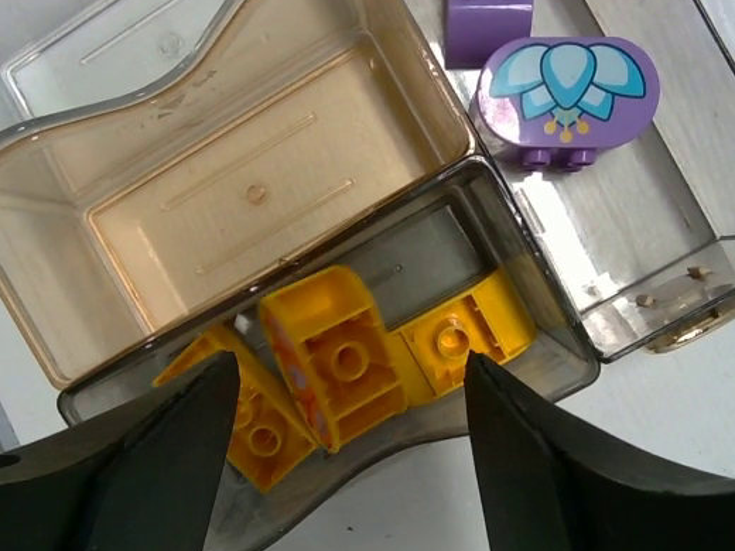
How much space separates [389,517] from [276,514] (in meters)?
0.07

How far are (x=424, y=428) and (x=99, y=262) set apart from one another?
0.16m

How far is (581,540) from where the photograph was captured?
66mm

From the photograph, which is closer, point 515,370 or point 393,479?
point 515,370

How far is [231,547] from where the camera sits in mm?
189

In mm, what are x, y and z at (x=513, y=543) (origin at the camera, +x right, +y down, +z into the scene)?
(27, 49, 97)

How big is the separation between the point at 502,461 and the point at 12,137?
178 millimetres

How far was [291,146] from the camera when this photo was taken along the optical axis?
0.24m

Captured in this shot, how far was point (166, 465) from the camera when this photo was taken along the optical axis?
98 mm

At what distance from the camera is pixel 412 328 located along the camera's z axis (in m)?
0.21

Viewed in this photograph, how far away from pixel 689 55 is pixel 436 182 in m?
0.14

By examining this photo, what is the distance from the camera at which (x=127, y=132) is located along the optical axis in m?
0.21

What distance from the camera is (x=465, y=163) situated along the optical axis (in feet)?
0.54

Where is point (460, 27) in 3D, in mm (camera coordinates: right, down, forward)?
(35, -94, 213)

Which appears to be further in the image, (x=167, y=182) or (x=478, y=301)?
(x=167, y=182)

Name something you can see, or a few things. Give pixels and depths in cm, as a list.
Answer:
- yellow bricks (345, 360): 19.9 cm

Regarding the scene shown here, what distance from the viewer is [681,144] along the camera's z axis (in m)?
0.22

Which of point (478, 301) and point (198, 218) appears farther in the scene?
point (198, 218)
